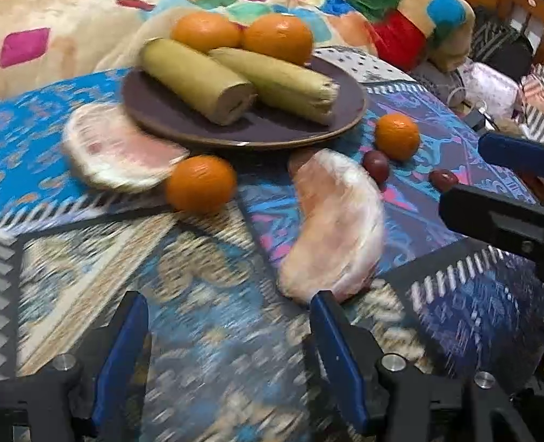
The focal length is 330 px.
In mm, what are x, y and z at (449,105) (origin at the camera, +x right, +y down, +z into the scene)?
(452, -282, 708)

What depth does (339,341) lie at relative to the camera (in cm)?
9.1

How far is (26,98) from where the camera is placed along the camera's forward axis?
0.746ft

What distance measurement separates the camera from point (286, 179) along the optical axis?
0.656 ft

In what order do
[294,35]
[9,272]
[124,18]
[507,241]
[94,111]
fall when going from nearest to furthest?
[507,241]
[9,272]
[94,111]
[294,35]
[124,18]

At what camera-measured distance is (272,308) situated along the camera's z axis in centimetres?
14.1

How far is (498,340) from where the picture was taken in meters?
0.15

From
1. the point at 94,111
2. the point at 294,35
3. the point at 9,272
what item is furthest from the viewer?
the point at 294,35

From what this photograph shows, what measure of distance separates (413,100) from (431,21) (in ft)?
1.40

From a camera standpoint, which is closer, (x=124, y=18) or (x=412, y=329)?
(x=412, y=329)

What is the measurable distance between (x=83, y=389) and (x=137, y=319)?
0.121 feet

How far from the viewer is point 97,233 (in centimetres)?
15.4

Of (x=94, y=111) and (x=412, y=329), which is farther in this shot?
(x=94, y=111)

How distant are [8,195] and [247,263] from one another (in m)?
0.16

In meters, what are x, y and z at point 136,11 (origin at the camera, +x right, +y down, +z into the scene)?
(-0.231, -0.376, 0.467)

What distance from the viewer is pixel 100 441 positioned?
0.292ft

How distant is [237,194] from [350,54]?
0.27m

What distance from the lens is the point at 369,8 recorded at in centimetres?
65.2

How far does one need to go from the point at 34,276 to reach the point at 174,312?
0.244 feet

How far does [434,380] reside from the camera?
7.4cm

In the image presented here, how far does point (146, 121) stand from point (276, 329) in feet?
0.47

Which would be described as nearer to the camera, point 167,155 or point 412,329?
point 412,329

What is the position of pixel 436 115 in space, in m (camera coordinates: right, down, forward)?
(0.174, -0.107, 0.301)
